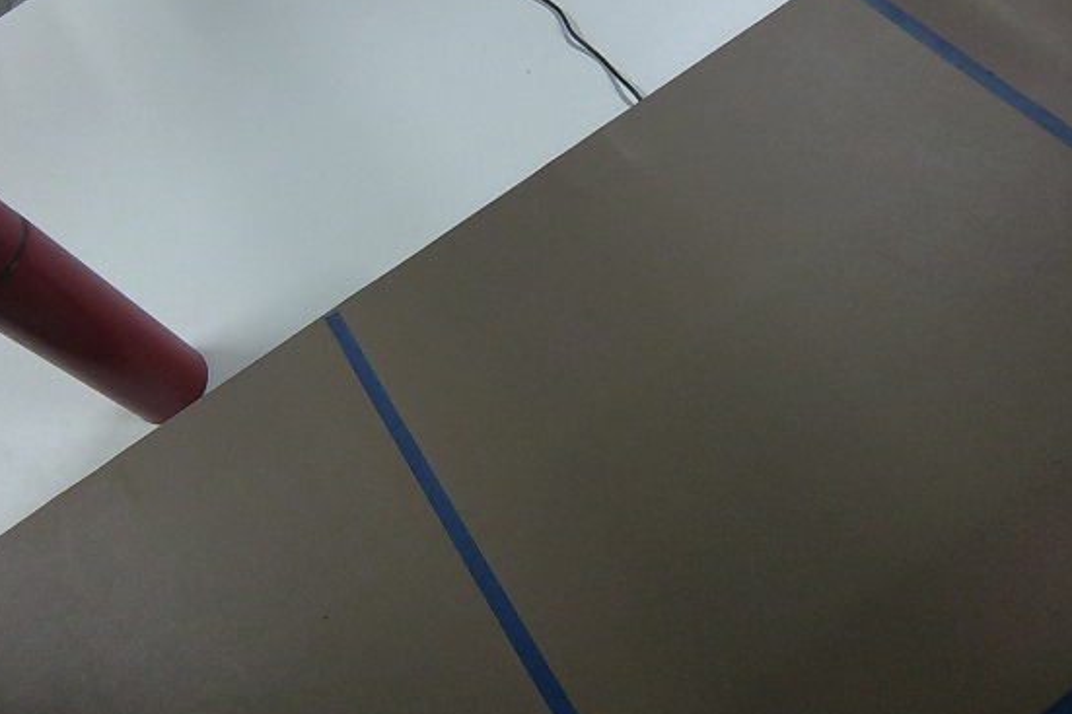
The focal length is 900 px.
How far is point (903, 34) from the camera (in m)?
0.56
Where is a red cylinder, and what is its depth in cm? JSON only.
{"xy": [63, 302], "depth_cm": 58.8}
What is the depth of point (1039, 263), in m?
0.47
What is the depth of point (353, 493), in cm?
50.5
